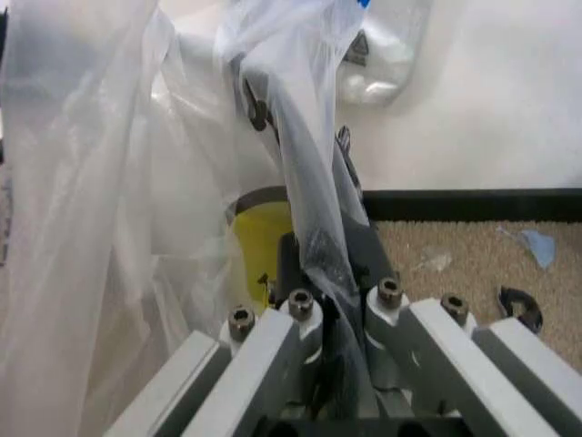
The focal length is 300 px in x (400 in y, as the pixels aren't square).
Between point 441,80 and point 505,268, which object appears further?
point 505,268

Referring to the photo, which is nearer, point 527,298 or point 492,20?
point 492,20

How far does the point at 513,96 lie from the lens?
14.02 inches

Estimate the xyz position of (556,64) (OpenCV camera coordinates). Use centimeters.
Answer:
(30.6, -13.3, 33.0)

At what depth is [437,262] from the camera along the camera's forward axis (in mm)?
447

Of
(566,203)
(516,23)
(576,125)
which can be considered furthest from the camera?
(566,203)

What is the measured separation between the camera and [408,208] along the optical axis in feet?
1.571

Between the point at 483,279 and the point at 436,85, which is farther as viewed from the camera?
the point at 483,279

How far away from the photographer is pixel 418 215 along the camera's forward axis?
0.482m

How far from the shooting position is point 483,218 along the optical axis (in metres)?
0.468

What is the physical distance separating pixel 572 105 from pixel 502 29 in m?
0.131

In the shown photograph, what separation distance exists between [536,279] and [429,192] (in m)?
0.168

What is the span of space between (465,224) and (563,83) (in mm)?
185

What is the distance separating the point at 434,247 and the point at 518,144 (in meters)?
0.152

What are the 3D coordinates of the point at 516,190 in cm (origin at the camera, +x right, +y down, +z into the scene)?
(34.6, -3.5, 44.0)

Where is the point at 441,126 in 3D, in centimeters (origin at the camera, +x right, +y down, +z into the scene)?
(20.8, -9.6, 39.3)

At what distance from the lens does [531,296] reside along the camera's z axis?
40.4 centimetres

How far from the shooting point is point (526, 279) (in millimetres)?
416

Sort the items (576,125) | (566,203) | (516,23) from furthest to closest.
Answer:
(566,203), (576,125), (516,23)

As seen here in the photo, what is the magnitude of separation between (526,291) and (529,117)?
17.8 centimetres

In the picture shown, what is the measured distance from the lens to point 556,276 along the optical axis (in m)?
0.411

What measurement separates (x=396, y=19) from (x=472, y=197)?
0.857ft

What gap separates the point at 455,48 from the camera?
1.092 feet
